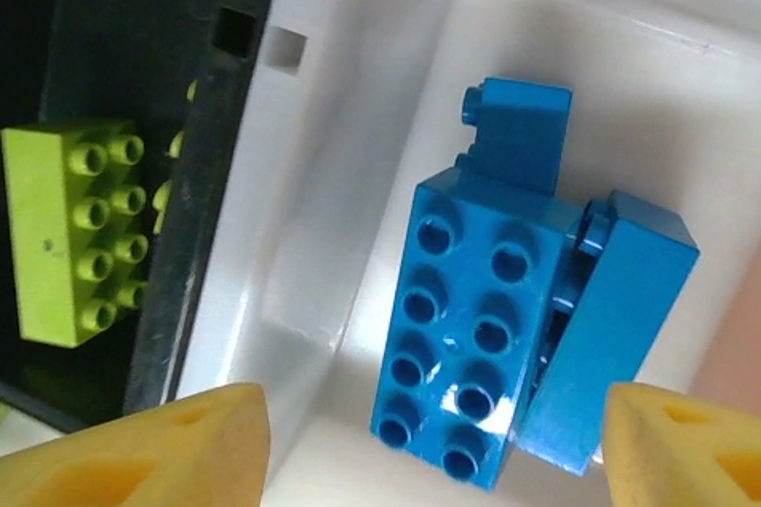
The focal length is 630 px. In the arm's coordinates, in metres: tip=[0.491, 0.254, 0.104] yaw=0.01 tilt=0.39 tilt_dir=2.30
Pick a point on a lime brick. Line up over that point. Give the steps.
Lime brick: at (77, 202)
Going straight down, the gripper lands at: (483, 316)
Error right in the image ≈ -0.121 m
Error up in the image ≈ 0.015 m
Image right, in the arm's axes = (cos(yaw), sin(yaw)) = (cos(0.01), sin(0.01)) = (1.000, 0.010)
Image up, in the arm's axes = (-sin(yaw), cos(yaw)) = (-0.010, 1.000)
Move = error right × image right + error up × image up = -0.121 × (1.000, 0.010) + 0.015 × (-0.010, 1.000) = (-0.121, 0.014) m
New position = tip + move = (0.491, 0.254) + (-0.121, 0.014) = (0.370, 0.268) m
Length of the move = √((-0.121)² + 0.014²) = 0.122 m
Lined up already (within 0.02 m)? 0.122 ≥ 0.02, so no
